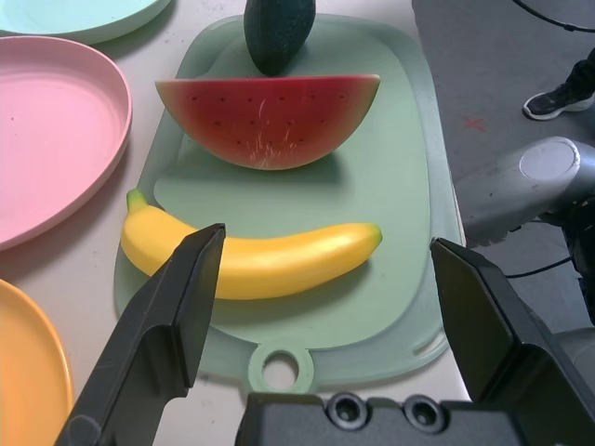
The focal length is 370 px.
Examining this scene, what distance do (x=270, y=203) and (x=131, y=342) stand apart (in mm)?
160

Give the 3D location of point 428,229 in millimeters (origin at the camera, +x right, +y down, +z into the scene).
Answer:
(78, 3, 220)

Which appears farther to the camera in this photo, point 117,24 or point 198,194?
point 117,24

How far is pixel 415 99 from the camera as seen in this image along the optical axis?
277 millimetres

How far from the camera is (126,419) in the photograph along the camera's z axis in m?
0.071

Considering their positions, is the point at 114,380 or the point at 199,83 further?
the point at 199,83

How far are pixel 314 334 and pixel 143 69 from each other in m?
0.253

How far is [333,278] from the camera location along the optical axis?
192 mm

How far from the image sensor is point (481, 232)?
0.500m

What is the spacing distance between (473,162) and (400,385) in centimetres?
114.6

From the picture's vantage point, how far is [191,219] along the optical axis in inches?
8.81

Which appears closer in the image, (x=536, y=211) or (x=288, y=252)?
(x=288, y=252)

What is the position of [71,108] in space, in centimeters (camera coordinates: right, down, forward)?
(-16.7, -8.6, 26.9)

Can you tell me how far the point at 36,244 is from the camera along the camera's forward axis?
22.1 centimetres

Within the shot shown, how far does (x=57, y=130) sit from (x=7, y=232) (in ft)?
0.270

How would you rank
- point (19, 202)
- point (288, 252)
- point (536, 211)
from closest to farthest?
point (288, 252), point (19, 202), point (536, 211)

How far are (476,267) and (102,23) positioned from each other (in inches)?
12.70

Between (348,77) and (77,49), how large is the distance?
0.689 feet

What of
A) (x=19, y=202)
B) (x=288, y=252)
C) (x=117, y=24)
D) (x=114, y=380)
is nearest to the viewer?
(x=114, y=380)

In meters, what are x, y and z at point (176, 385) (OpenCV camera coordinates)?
(-0.030, 0.040, 0.092)

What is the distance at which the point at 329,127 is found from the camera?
0.212 metres

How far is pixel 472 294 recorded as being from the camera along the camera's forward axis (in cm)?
9.5

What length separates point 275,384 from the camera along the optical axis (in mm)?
181
